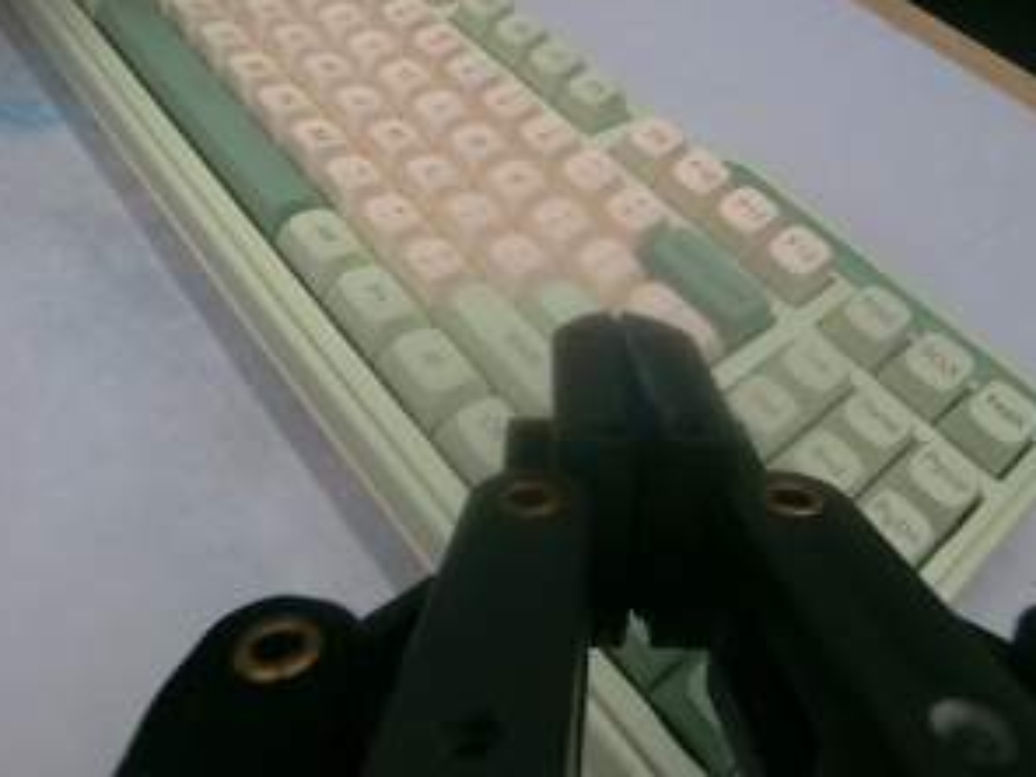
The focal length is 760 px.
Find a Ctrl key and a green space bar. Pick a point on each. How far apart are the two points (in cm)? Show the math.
Ctrl key: pixel (992, 421), depth ≈ 18.1 cm
Green space bar: pixel (264, 183), depth ≈ 19.8 cm
Offset in the image plane ≈ 19.0 cm
Depth offset = 19.8 - 18.1 = 1.7 cm
Distance = √(offset in the image plane² + depth offset²) = √(19.0² + 1.7²) = 19.1 cm
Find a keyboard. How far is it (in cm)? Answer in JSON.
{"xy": [428, 194], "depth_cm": 20.6}
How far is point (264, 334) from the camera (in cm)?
19.0
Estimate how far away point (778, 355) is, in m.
0.189
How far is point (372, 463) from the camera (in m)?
0.168
